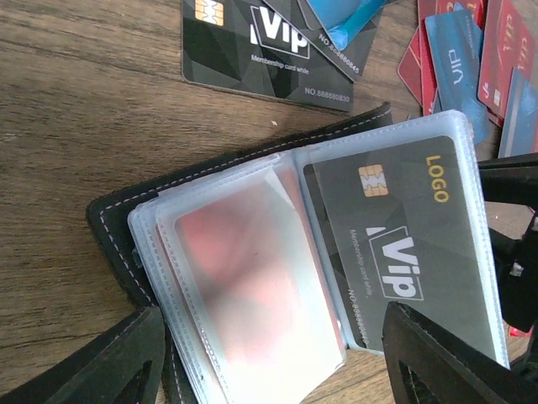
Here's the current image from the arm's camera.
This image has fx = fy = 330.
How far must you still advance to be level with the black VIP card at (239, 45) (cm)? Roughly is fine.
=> Roughly 7 centimetres ahead of the tips.
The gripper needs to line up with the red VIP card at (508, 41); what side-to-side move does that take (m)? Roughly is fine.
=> I'd say 0.18 metres right.
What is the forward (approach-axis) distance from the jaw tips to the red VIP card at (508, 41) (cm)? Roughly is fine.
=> Approximately 20 centimetres.
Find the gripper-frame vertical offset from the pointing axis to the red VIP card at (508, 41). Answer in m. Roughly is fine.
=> Move 0.08 metres up.
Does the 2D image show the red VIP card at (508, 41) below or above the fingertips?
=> The red VIP card at (508, 41) appears above the fingertips in the 2D image.
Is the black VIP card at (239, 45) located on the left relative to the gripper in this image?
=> yes
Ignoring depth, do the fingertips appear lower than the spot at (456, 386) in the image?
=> No.
